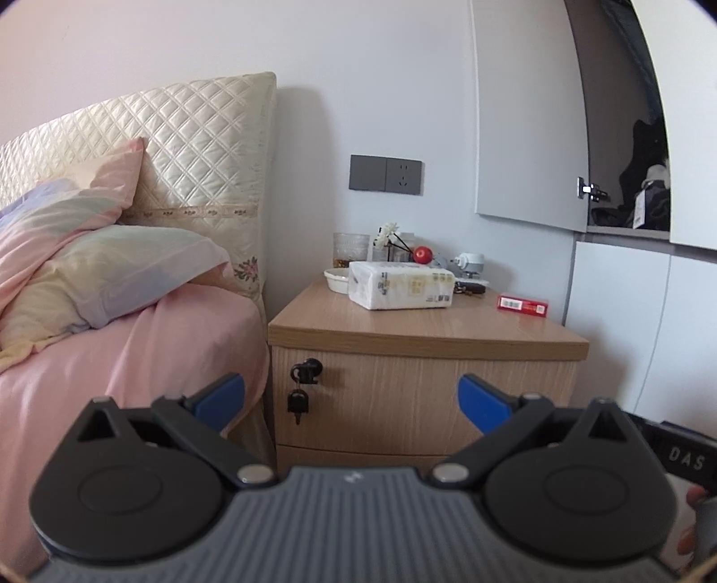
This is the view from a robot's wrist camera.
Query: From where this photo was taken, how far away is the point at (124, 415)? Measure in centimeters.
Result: 7.1 cm from the camera.
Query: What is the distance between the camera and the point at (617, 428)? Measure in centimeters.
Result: That's 6.2 cm.
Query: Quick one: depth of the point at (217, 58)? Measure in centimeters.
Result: Depth: 66.0 cm.
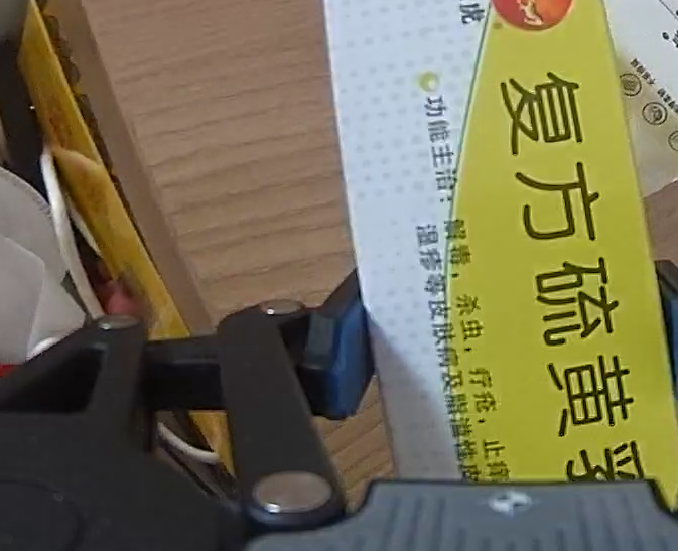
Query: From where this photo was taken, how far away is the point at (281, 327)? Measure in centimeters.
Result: 10.5 cm from the camera.
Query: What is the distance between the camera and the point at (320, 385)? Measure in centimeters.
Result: That's 10.4 cm.
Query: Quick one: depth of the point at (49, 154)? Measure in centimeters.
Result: Depth: 27.3 cm.
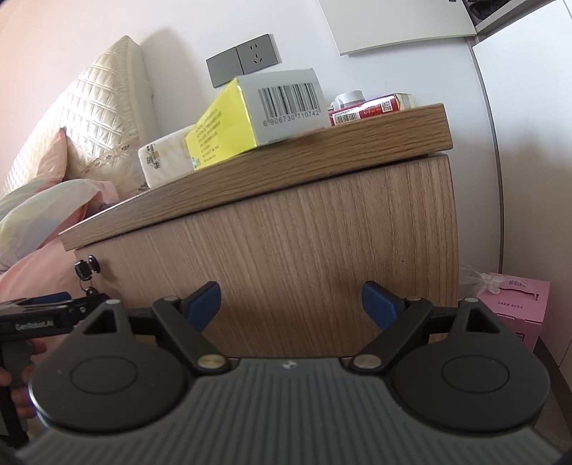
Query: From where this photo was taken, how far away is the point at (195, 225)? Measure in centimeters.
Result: 18.1 cm from the camera.
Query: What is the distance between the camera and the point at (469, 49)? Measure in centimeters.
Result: That's 41.9 cm.
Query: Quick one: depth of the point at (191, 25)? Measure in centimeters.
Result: Depth: 53.0 cm.
